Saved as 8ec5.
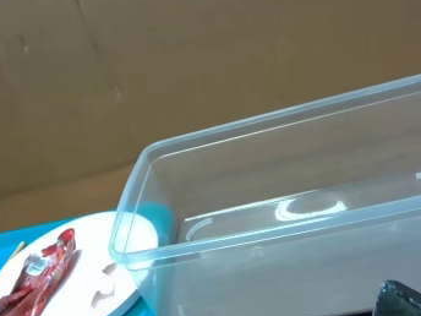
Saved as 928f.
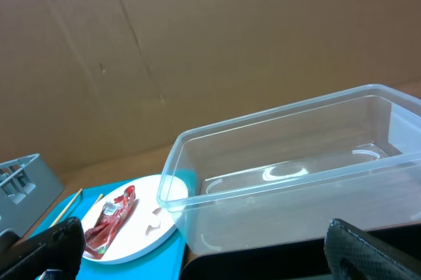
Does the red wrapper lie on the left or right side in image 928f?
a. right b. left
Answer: b.
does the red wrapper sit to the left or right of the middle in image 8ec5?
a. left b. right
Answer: a.
